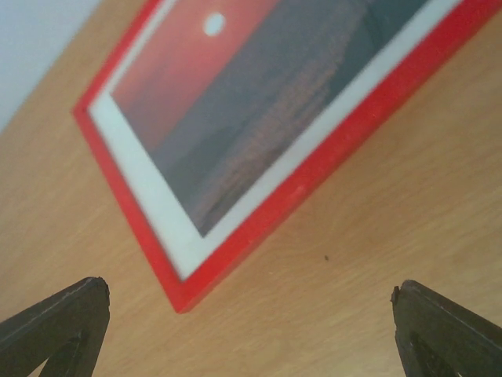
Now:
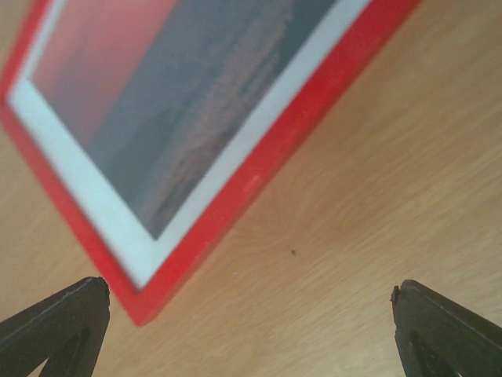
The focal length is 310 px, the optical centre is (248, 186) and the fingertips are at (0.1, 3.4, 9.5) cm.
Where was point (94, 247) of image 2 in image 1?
[146, 239]
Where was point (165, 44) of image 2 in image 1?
[231, 73]
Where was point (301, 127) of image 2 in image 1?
[343, 149]
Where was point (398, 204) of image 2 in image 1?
[425, 222]
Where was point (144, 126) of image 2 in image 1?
[205, 139]
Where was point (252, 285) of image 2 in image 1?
[286, 285]
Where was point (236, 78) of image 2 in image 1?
[290, 106]
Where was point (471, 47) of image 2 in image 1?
[495, 95]
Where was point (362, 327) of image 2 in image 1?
[385, 331]
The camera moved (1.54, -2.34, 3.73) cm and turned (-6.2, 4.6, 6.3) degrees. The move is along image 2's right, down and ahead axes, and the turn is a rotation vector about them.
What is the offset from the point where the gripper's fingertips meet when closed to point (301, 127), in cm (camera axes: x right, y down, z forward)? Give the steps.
Match in image 1: (343, 149)
Lens distortion: small
With the camera's turn undone = (343, 149) rotated by (6.2, -4.6, -6.3) degrees = (312, 107)
Disparity in y = 107 − 127 = -20 px
Pixels from centre = 107 − 186 = -79 px
Depth = (focal length × move down − pixels from centre × move ahead) ÷ disparity = (310 × (-2.34) − (-79) × 3.73) ÷ (-20) = (-725.4 − (-294.67)) ÷ (-20) = -430.73 ÷ (-20) = 21.5 cm
Right of the camera = (x − centre x) × depth ÷ focal length = (301 − 248) × 21.5 ÷ 310 = 3.7 cm
Down from the camera = (y − centre y) × depth ÷ focal length = (127 − 186) × 21.5 ÷ 310 = -4.1 cm
From the fingertips = (right, down, depth) − fingertips = (3.7, -4.1, 21.5) − (0.1, 3.4, 9.5) = (3.6, -7.5, 12.0) cm
Between the fingers? no
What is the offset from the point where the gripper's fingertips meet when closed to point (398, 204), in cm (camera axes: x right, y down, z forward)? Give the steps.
Match in image 1: (425, 222)
Lens distortion: small
With the camera's turn undone = (425, 222) rotated by (6.2, -4.6, -6.3) degrees = (394, 170)
Disparity in y = 170 − 204 = -34 px
Pixels from centre = 170 − 186 = -16 px
Depth = (focal length × move down − pixels from centre × move ahead) ÷ disparity = (310 × (-2.34) − (-16) × 3.73) ÷ (-34) = (-725.4 − (-59.68)) ÷ (-34) = -665.72 ÷ (-34) = 19.6 cm
Right of the camera = (x − centre x) × depth ÷ focal length = (398 − 248) × 19.6 ÷ 310 = 9.5 cm
Down from the camera = (y − centre y) × depth ÷ focal length = (204 − 186) × 19.6 ÷ 310 = 1.1 cm
From the fingertips = (right, down, depth) − fingertips = (9.5, 1.1, 19.6) − (0.1, 3.4, 9.5) = (9.4, -2.3, 10.1) cm
Between the fingers? no
